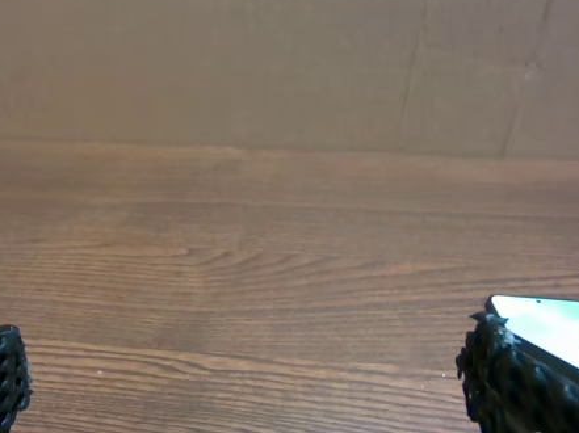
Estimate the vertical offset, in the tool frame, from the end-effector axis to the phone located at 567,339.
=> Down 14.8 cm
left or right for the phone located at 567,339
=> Right
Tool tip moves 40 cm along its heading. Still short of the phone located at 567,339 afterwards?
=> No
